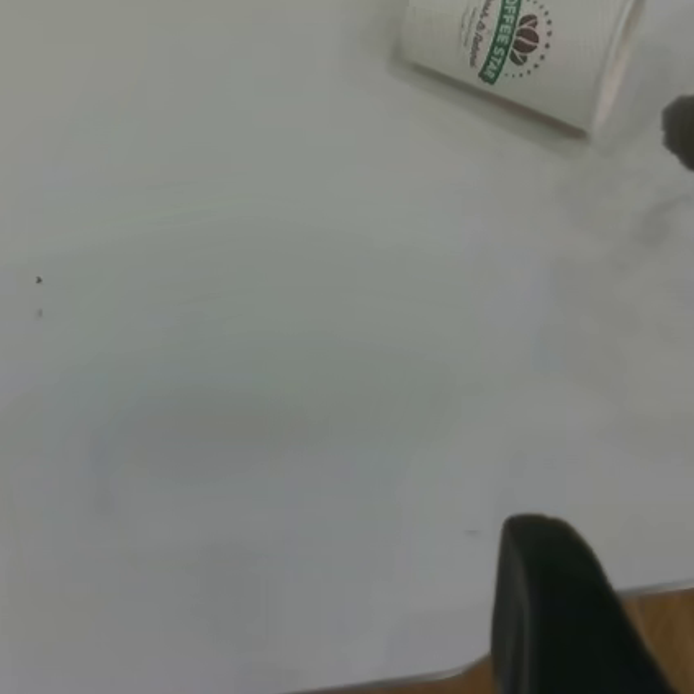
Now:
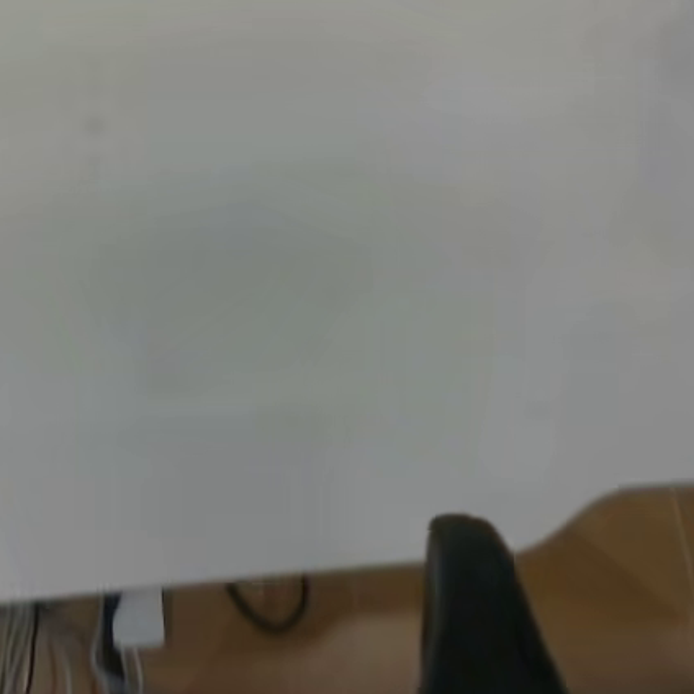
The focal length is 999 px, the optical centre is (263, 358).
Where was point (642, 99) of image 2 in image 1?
[549, 237]
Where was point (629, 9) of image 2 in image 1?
[531, 159]
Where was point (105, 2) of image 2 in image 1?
[53, 167]
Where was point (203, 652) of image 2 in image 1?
out of view
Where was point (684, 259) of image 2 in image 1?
[600, 380]
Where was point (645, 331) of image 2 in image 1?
[569, 448]
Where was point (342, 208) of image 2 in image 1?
[278, 343]
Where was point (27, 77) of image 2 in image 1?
out of view
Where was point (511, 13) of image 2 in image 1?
[425, 166]
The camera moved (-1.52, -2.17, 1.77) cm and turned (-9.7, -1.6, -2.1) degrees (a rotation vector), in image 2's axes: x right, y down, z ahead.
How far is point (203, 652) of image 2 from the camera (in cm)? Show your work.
In image 1: out of view, so can't triangulate
Depth by eye: about 128.4 cm
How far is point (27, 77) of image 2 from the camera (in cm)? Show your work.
In image 1: out of view, so can't triangulate
Depth by eye: about 53.9 cm
